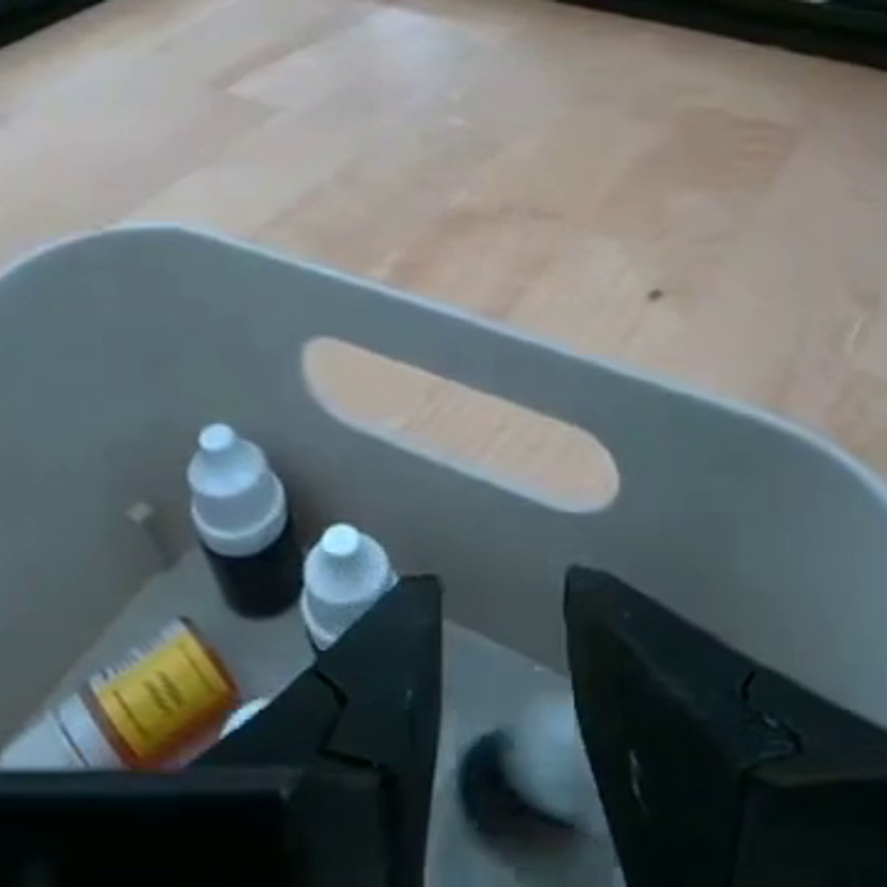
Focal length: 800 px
Query: I'm curious how wide the white cap at (237, 491) is. [inches]
Result: 0.6
